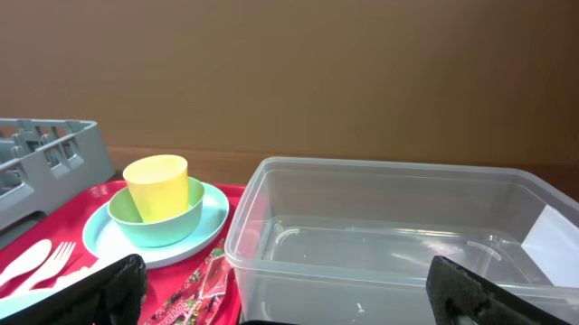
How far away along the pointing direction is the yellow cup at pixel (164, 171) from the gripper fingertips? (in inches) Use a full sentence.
Depth-wise, along the approach, the yellow cup at pixel (164, 171) lies in front of the fingers by 10.2 inches.
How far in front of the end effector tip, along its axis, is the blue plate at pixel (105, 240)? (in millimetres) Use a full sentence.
The forward offset of the blue plate at pixel (105, 240) from the gripper's fingertips along the tool axis is 218 millimetres.
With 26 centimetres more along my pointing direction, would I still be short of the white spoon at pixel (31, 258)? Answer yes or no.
No.
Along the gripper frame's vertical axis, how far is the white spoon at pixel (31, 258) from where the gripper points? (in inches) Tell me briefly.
Move 6.7 inches down.
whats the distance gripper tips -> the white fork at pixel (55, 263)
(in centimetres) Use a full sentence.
Right now, the white fork at pixel (55, 263) is 36.4 centimetres from the gripper tips.
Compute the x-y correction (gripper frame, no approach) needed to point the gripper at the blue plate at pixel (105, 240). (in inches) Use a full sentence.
The gripper should go 9.0 inches to the left and 6.8 inches down.
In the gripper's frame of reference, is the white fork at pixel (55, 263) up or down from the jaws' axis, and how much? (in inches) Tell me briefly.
It's 6.8 inches down.
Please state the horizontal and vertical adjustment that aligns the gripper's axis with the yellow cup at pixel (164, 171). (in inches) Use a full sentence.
It's 6.2 inches to the left and 3.7 inches down in the gripper's frame.
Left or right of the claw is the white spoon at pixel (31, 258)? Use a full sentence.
The white spoon at pixel (31, 258) is positioned to the gripper's left.
